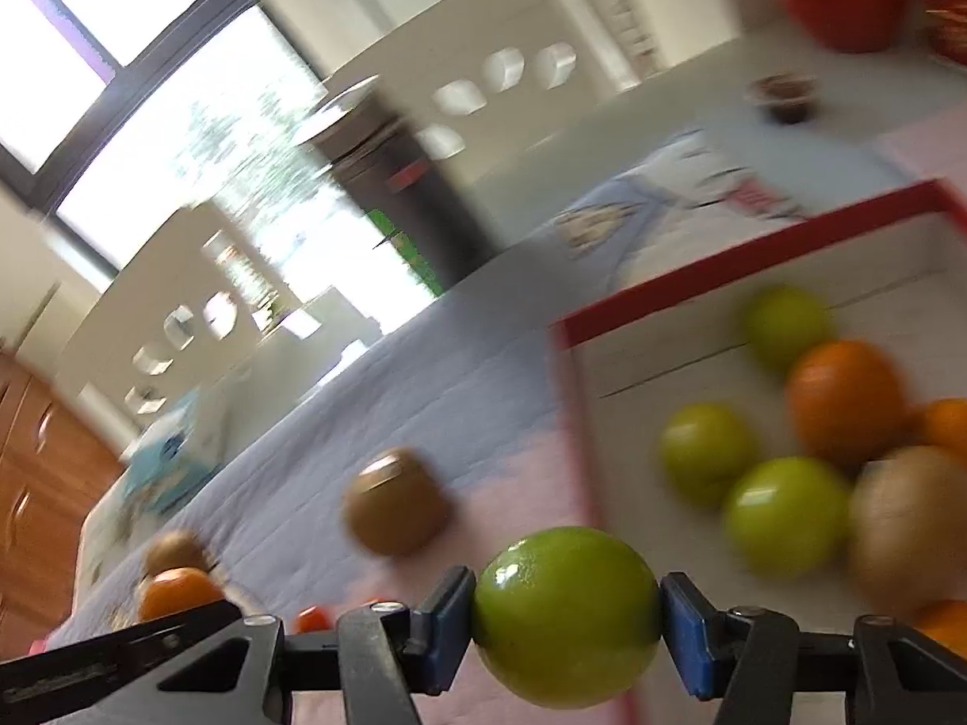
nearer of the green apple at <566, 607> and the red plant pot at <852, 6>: The green apple
